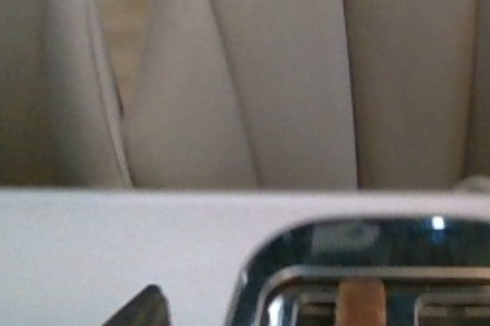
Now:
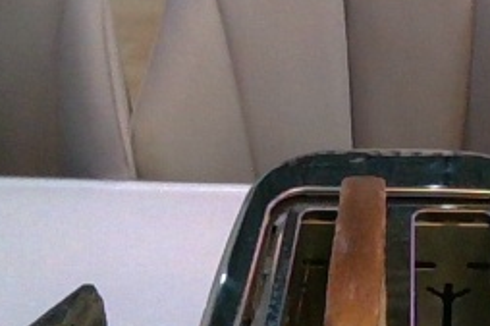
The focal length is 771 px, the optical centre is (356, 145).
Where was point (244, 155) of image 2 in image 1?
[242, 148]
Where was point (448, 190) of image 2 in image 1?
[453, 270]
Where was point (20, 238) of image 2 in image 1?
[15, 259]
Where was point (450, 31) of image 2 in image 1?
[453, 12]
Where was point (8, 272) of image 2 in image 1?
[5, 300]
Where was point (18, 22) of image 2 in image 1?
[0, 19]
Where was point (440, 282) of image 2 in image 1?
out of view
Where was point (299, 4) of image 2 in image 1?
out of view
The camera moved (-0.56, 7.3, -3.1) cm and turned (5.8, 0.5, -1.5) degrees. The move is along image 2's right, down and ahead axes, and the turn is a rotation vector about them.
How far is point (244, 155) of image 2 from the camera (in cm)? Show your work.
Match in image 1: (242, 148)
Lens distortion: small
Corrected for the turn = (242, 148) rotated by (-5.8, -0.5, 1.5) degrees = (233, 223)
Parallax in y = 223 - 155 = 68 px
Pixels from centre = 223 - 145 = 78 px
Depth = (focal length * move down - pixels from centre * move ahead) / parallax = (771 * 7.3 - 78 * (-3.1)) / 68 = (5628.3 - (-241.8)) / 68 = 5870.1 / 68 = 86.3 cm
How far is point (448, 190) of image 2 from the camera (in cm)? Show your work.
Match in image 1: (453, 270)
Lens distortion: small
Corrected for the turn = (453, 270) rotated by (-5.8, -0.5, 1.5) degrees = (444, 354)
Parallax in y = 354 - 190 = 164 px
Pixels from centre = 354 - 145 = 209 px
Depth = (focal length * move down - pixels from centre * move ahead) / parallax = (771 * 7.3 - 209 * (-3.1)) / 164 = (5628.3 - (-647.9)) / 164 = 6276.2 / 164 = 38.3 cm
